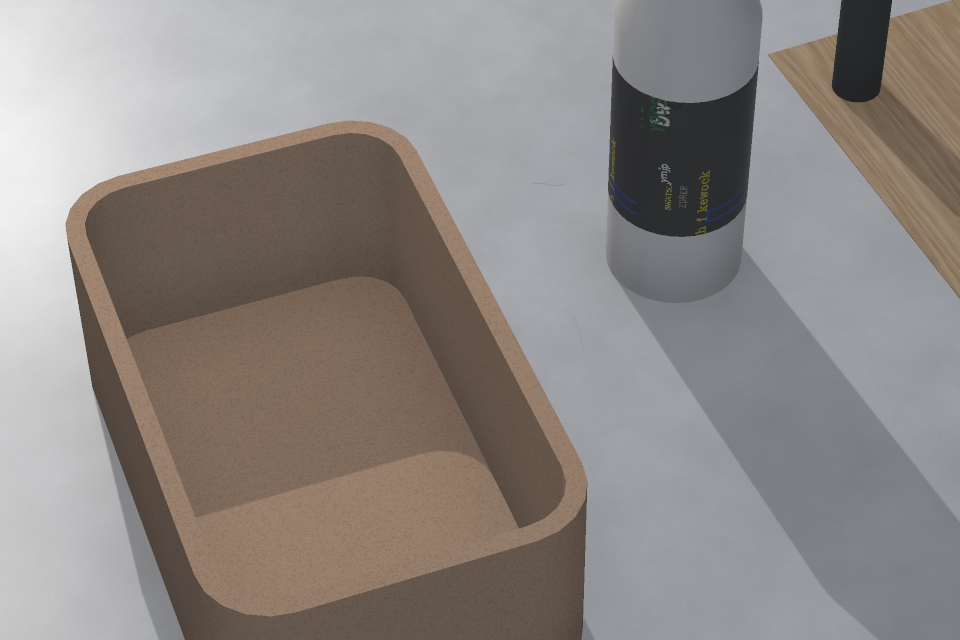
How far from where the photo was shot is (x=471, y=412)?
1.077 meters

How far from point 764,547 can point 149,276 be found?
282 millimetres

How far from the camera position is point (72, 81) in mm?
1249

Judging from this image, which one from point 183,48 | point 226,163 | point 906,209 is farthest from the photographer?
point 183,48

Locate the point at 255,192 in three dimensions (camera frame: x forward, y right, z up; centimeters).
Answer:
(109.7, -9.4, 5.3)

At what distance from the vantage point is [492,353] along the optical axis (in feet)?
3.338

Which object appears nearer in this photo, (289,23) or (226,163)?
(226,163)

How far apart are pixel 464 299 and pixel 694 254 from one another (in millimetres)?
130

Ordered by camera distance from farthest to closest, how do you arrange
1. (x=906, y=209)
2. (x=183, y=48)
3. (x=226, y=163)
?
(x=183, y=48), (x=906, y=209), (x=226, y=163)

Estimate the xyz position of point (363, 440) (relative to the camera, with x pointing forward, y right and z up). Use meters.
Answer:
(1.084, -0.048, -0.050)

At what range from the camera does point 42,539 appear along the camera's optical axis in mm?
1053

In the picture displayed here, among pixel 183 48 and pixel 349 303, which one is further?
pixel 183 48

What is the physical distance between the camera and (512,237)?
46.13 inches

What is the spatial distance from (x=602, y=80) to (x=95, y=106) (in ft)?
0.786

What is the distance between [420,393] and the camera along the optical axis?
110.2 cm

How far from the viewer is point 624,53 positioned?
106.1cm

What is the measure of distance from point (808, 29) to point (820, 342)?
210 millimetres

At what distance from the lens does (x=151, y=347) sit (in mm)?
1122

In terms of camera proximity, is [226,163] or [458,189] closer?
[226,163]

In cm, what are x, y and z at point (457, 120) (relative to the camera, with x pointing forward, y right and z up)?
(122.7, -1.1, 9.3)

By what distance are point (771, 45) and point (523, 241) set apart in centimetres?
18.1

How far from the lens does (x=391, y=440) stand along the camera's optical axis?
42.68 inches

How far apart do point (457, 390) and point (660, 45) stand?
16.7cm
